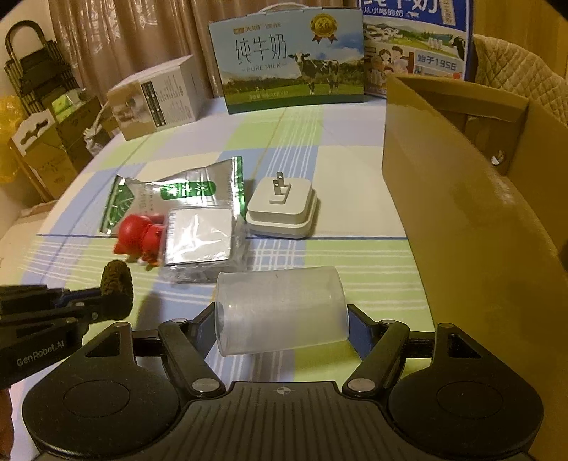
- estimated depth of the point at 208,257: 21.9 cm
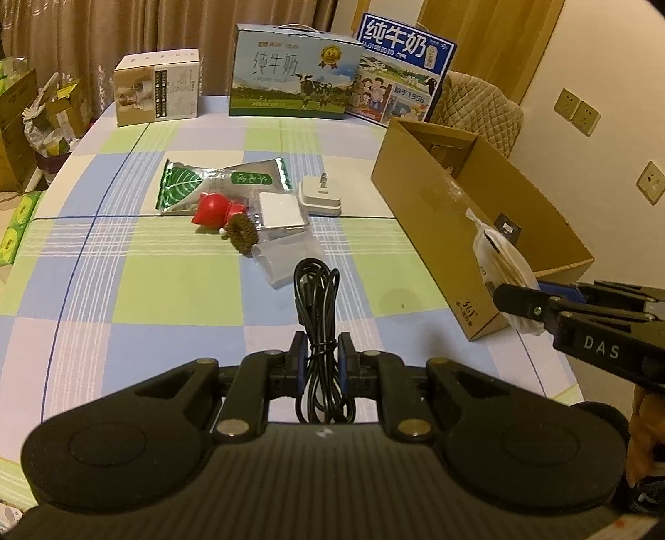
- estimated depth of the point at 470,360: 34.0 cm
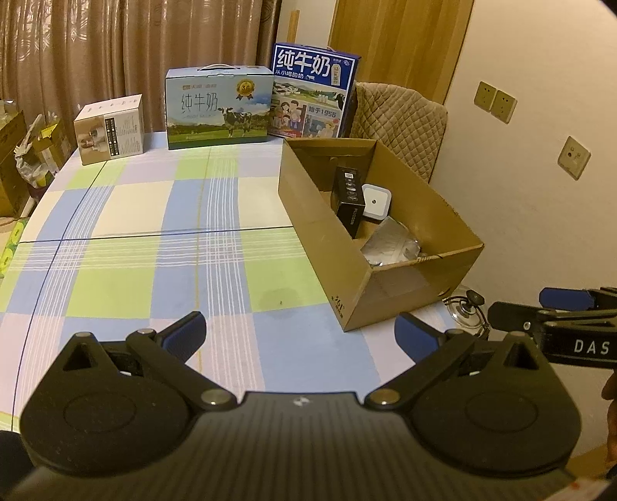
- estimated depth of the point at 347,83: 64.3 cm
